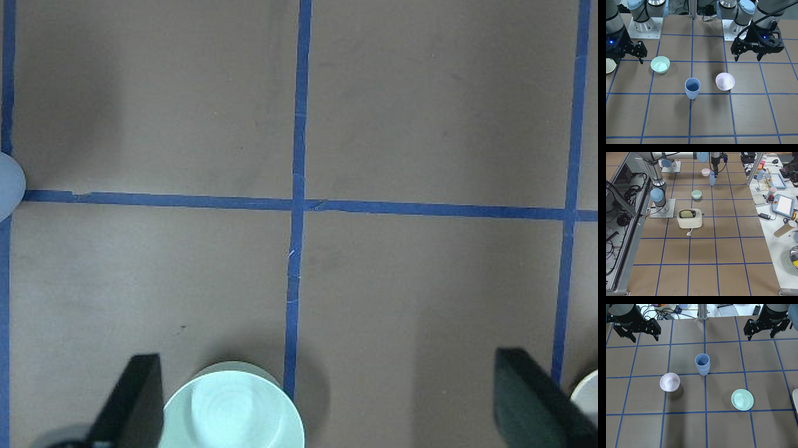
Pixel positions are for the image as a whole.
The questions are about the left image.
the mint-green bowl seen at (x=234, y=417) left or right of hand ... Left.
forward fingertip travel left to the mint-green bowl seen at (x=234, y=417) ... 29.1 cm.
